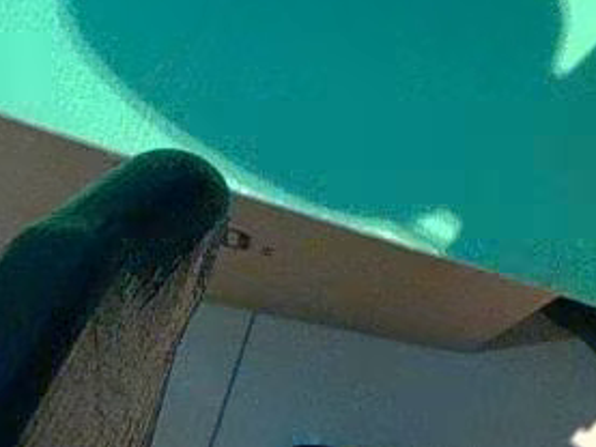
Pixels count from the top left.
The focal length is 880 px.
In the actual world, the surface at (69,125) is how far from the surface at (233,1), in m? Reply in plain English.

The distance from the surface at (69,125) to the surface at (233,1) is 0.07 metres.

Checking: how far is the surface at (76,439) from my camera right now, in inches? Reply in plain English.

Relative to the camera, the surface at (76,439) sits at a depth of 3 inches.

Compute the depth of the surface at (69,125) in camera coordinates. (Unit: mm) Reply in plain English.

From where the picture was taken, the surface at (69,125) is about 284 millimetres away.

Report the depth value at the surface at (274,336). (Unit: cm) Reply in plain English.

The distance from the camera to the surface at (274,336) is 78 centimetres.

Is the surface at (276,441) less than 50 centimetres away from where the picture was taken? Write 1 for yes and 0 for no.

0

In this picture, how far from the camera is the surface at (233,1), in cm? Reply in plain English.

The distance between the lens and the surface at (233,1) is 30 centimetres.

